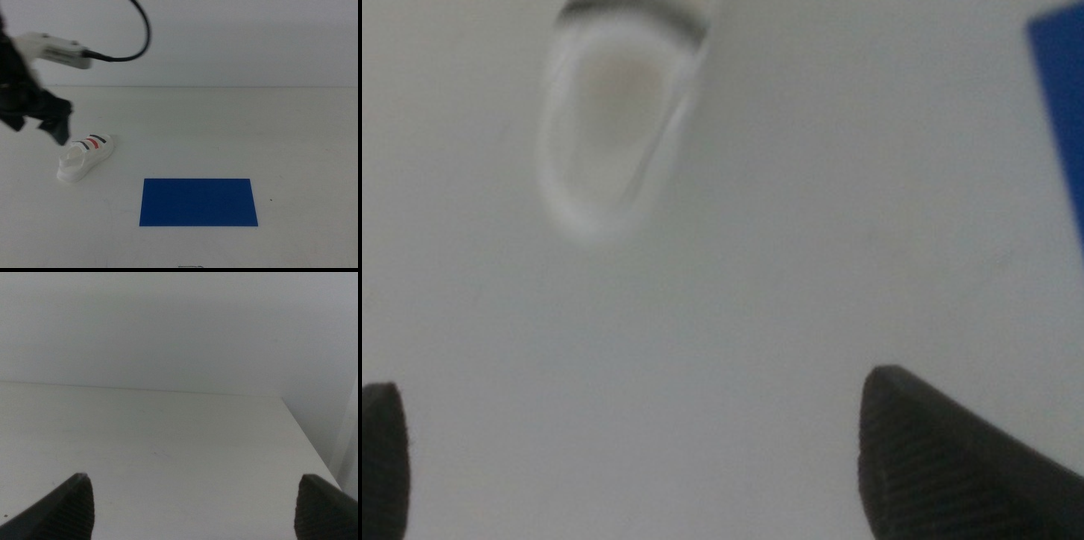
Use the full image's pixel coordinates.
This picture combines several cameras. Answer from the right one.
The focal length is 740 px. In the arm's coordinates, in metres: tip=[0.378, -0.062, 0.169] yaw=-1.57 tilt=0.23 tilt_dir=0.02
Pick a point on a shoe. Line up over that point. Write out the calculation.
Shoe: pixel (624, 114)
Going straight down, the gripper lands at: (630, 280)
Offset right in the image ≈ 0.000 m
Offset up in the image ≈ 0.057 m
Image right, in the arm's axes = (cos(yaw), sin(yaw)) = (cos(-1.57), sin(-1.57)) = (0.001, -1.000)
Image up, in the arm's axes = (-sin(yaw), cos(yaw)) = (1.000, 0.001)
Move = offset right × image right + offset up × image up = 0.000 × (0.001, -1.000) + 0.057 × (1.000, 0.001) = (0.057, 0.000) m
Target = tip + move = (0.378, -0.062) + (0.057, 0.000) = (0.435, -0.062) m
Distance to move = √(0.057² + 0.000²) = 0.057 m
Lined up before the move (within 0.02 m)? 0.057 ≥ 0.02, so no
